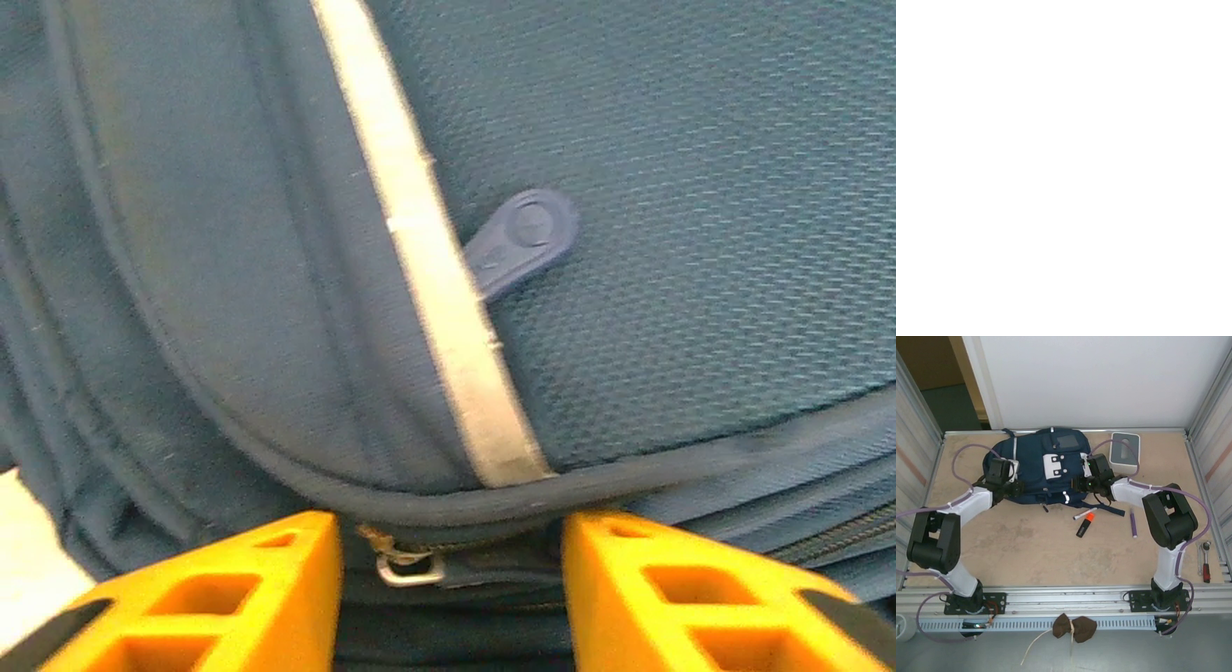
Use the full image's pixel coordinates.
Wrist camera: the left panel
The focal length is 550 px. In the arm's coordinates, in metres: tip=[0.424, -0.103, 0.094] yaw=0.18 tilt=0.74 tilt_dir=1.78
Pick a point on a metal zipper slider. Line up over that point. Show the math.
Metal zipper slider: pixel (408, 567)
Going straight down, the gripper lands at: (446, 532)
Gap right in the image ~ -0.007 m
Gap up in the image ~ -0.006 m
Image right, in the arm's axes = (cos(yaw), sin(yaw)) = (cos(0.18), sin(0.18)) = (0.984, 0.179)
Image up, in the arm's axes = (-sin(yaw), cos(yaw)) = (-0.179, 0.984)
Move = gap right * image right + gap up * image up = -0.007 * (0.984, 0.179) + (-0.006) * (-0.179, 0.984) = (-0.006, -0.007) m
Goal = tip + move = (0.424, -0.103) + (-0.006, -0.007) = (0.418, -0.110) m
Length of the move = sqrt((-0.006)**2 + (-0.007)**2) = 0.009 m
Already lined up (within 0.02 m)? 0.009 < 0.02, so yes
